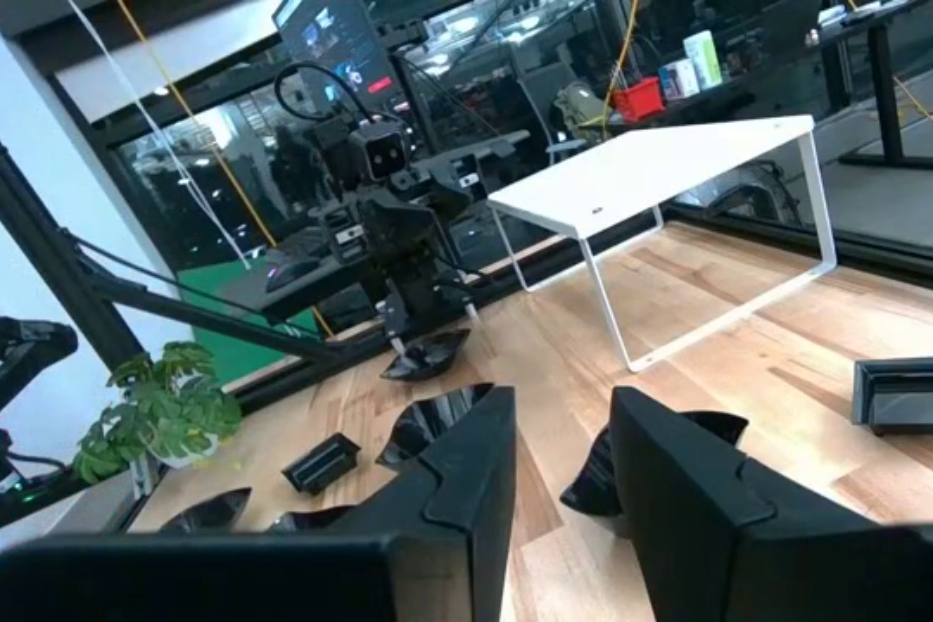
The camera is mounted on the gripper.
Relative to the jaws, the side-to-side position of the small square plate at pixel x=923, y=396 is 22 cm to the right.
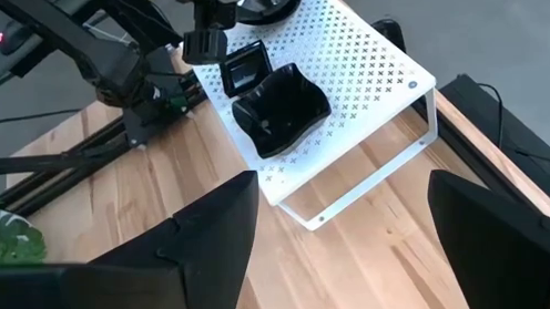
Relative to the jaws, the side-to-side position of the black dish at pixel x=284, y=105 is 5 cm to the left.
